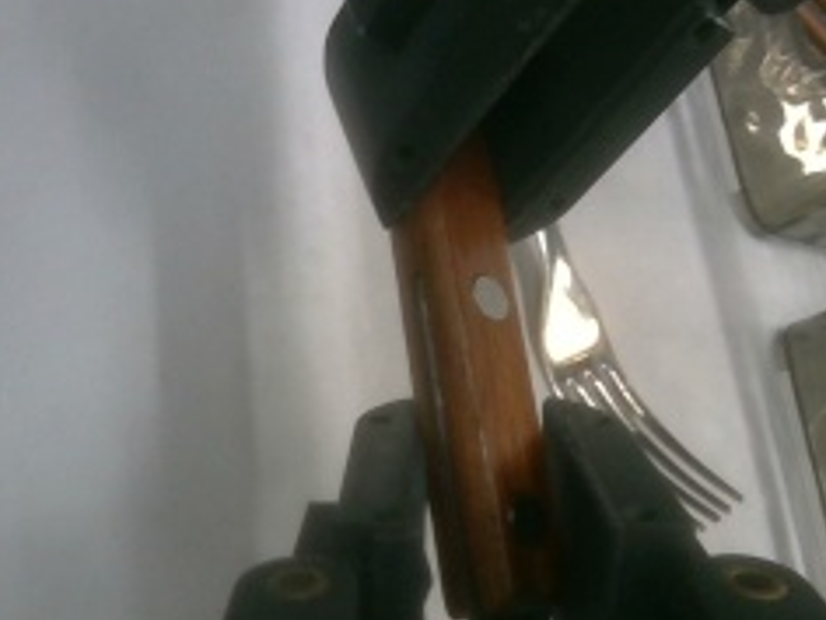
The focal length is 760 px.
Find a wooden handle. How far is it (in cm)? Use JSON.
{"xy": [460, 302], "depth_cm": 7.8}
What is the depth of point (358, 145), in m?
0.09
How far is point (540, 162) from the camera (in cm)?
9.6
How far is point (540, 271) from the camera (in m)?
0.18
